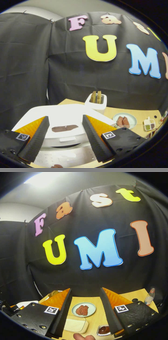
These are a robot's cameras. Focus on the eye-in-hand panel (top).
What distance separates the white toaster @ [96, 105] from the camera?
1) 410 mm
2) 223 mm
1
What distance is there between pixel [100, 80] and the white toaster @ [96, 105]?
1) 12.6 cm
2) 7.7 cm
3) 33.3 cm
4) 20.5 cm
3
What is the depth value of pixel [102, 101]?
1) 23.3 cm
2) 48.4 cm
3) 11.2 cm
2
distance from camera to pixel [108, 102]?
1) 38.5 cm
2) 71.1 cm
2
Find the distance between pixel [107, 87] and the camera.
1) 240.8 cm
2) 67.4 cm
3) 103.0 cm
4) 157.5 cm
2
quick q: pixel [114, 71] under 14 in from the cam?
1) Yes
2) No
2
